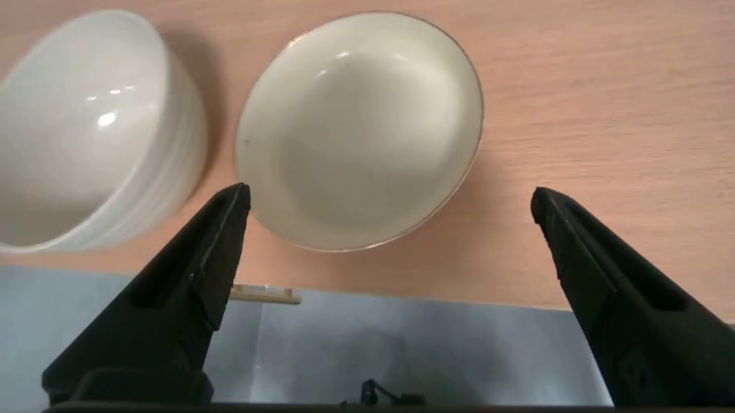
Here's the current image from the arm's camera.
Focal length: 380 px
The z-distance from the camera to the deep bowl at pixel [80, 126] is twenty-eight centimetres.
The straight-line distance between the surface at [267, 199] and the deep bowl at pixel [80, 126] is eighteen centimetres.
From the viewpoint of this photo, the surface at [618, 91] is eighteen centimetres away.
The camera is separated from the surface at [222, 390] by ninety centimetres.
The camera is separated from the surface at [267, 199] by twenty-two centimetres.
